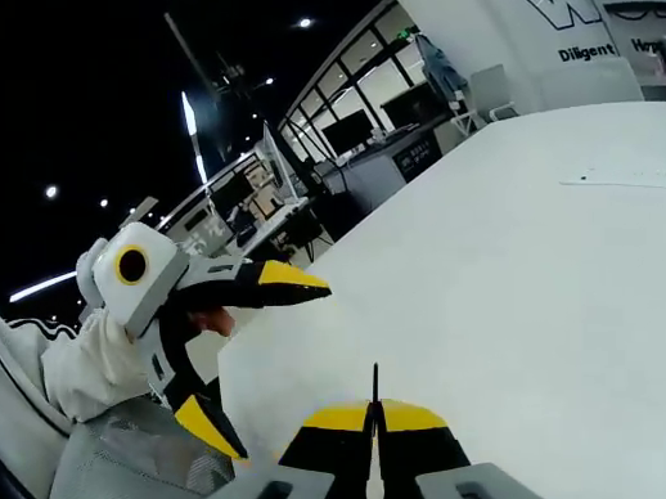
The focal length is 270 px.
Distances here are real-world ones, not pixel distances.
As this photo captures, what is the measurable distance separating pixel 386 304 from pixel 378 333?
48 millimetres

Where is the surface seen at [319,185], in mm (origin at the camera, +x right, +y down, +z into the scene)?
(-44, -194, 817)

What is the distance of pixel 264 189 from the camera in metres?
4.350

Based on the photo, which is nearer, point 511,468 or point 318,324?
point 511,468

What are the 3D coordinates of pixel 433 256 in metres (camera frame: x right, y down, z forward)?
(0.133, 0.008, 0.342)

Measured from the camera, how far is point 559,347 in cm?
13.4

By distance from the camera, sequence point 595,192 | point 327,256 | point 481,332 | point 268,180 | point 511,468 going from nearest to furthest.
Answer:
point 511,468 → point 481,332 → point 595,192 → point 327,256 → point 268,180

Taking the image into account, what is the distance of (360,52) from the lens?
10.611 ft

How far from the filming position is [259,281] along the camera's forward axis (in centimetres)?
17.8

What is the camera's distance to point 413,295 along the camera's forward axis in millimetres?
302

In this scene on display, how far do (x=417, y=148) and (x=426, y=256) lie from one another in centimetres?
197.6

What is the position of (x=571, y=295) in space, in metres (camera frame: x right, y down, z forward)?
(0.195, 0.034, 0.158)

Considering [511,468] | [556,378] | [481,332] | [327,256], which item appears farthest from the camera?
[327,256]

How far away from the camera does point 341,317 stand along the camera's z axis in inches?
14.09

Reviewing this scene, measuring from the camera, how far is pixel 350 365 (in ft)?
0.871

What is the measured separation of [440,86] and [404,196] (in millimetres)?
1927

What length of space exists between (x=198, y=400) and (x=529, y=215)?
0.385 m

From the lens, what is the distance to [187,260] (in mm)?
198

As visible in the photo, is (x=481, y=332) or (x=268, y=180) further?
(x=268, y=180)

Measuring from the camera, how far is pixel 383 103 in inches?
129.28

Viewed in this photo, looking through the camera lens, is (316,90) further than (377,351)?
Yes

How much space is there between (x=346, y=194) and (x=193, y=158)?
138.24 inches

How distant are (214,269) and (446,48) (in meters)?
2.563
